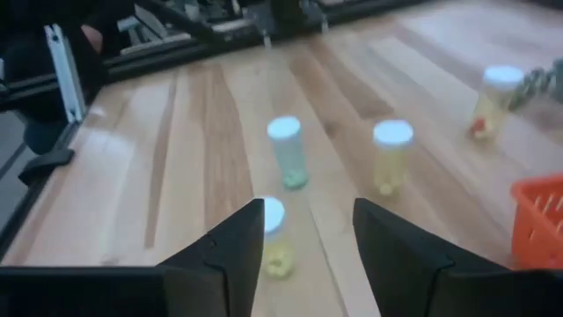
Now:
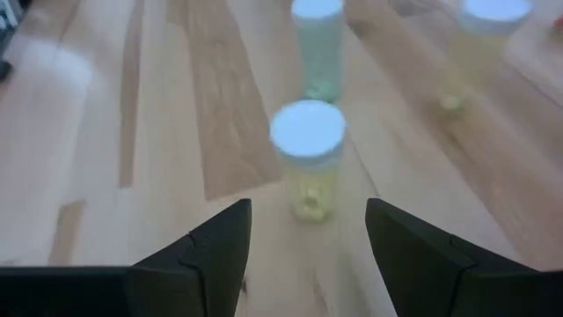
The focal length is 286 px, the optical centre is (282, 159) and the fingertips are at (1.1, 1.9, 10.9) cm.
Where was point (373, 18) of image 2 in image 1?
[340, 119]
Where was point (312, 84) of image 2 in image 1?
[288, 174]
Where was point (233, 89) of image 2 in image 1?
[232, 173]
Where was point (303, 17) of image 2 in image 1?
[275, 135]
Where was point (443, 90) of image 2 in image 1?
[380, 180]
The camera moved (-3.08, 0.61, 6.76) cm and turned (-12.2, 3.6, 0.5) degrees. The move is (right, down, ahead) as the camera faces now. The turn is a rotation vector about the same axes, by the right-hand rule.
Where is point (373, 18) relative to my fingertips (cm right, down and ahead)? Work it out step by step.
In image 1: (340, 119)
Lens distortion: small
With the camera's turn undone = (340, 119) rotated by (12.2, -3.6, -0.5) degrees = (323, 54)
Disparity in x = 323 - 373 = -50 px
Pixels from centre = 323 - 282 = 41 px
Depth = (focal length · move right - pixels from centre · move ahead) / disparity = (286 · (-3.08) - 41 · 6.76) / (-50) = (-880.88 - 277.16) / (-50) = -1158.04 / (-50) = 23.2 cm
Right of the camera ≈ 7.5 cm
Down from the camera ≈ -11.6 cm
From the fingertips = (right, down, depth) - fingertips = (7.5, -11.6, 23.2) - (1.1, 1.9, 10.9) = (6.4, -13.5, 12.3) cm
Would closing now pinch that exact spot? no
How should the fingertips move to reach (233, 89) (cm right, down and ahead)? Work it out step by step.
In image 1: (232, 173)
Lens distortion: small
With the camera's turn undone = (232, 173) rotated by (12.2, -3.6, -0.5) degrees = (212, 112)
Disparity in y = 112 - 89 = 23 px
Pixels from centre = 112 - 159 = -47 px
Depth = (focal length · move down - pixels from centre · move ahead) / disparity = (286 · 0.61 - (-47) · 6.76) / 23 = (174.46 - (-317.72)) / 23 = 492.18 / 23 = 21.4 cm
Right of the camera = (x - centre x) · depth / focal length = (233 - 282) · 21.4 / 286 = -3.7 cm
Down from the camera = (y - centre y) · depth / focal length = (89 - 159) · 21.4 / 286 = -5.2 cm
From the fingertips = (right, down, depth) - fingertips = (-3.7, -5.2, 21.4) - (1.1, 1.9, 10.9) = (-4.8, -7.1, 10.5) cm
Would closing now pinch that exact spot? no
